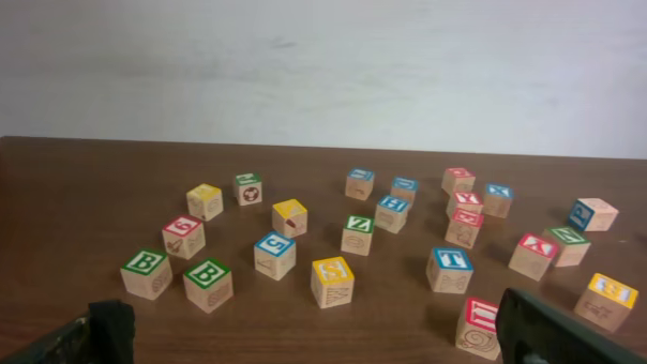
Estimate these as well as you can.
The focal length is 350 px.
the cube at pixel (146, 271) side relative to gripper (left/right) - Left
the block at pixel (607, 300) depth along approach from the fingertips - 154 mm
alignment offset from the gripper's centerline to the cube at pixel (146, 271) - 139 mm left and 122 mm down
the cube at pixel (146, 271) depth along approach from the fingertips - 171 mm
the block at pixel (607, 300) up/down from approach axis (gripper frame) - 139 mm down
